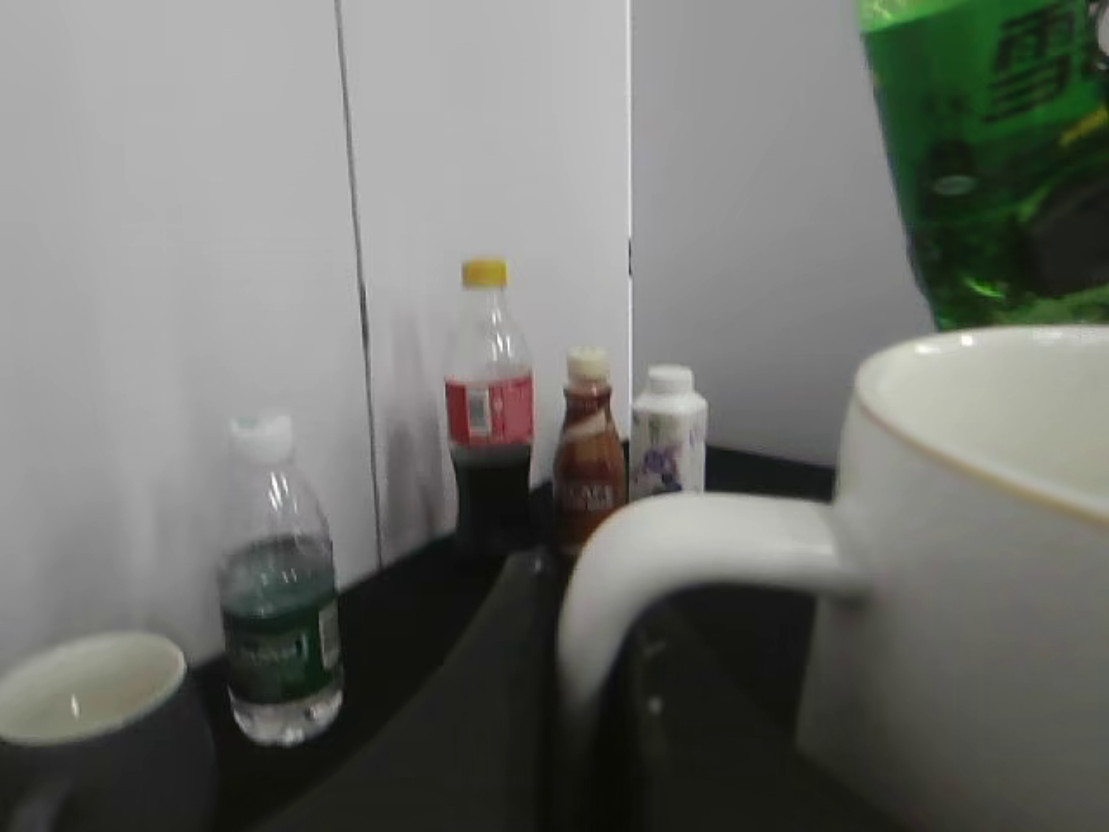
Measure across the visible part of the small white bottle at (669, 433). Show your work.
Actual span ≈ 6.5 cm
Endpoints: (630, 431), (706, 435)
Span in the image = √((706 - 630)² + (435 - 431)²) = 76 px
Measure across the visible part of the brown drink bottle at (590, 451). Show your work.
Actual span ≈ 5.0 cm
Endpoints: (557, 451), (622, 451)
Span in the image = 622 - 557 = 65 px
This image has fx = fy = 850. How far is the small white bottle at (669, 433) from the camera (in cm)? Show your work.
Depth = focal length · actual span / span in the image = 850 · 6.5 / 76 = 72.7 cm
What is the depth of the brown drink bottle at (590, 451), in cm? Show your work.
Depth = focal length · actual span / span in the image = 850 · 5.0 / 65 = 65.4 cm
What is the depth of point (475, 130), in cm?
67.5
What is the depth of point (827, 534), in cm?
8.7
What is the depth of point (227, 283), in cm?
51.0
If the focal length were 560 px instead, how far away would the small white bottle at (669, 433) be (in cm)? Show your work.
Depth = focal length · actual span / span in the image = 560 · 6.5 / 76 = 47.9 cm
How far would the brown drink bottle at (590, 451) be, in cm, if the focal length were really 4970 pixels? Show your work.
Depth = focal length · actual span / span in the image = 4970 · 5.0 / 65 = 382.3 cm
